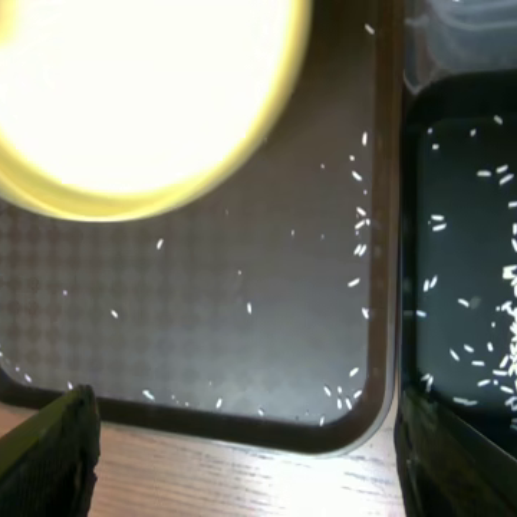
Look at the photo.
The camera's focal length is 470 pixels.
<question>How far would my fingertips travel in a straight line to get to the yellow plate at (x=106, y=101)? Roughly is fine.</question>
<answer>Roughly 0.18 meters</answer>
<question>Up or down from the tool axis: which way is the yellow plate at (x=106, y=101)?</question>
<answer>Up</answer>
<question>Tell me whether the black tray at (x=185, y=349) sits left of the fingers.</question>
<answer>Yes</answer>
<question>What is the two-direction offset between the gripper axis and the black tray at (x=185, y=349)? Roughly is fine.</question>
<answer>Left 0.04 meters, down 0.11 meters</answer>
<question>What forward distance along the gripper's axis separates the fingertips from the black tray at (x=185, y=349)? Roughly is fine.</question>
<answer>Roughly 0.17 meters</answer>
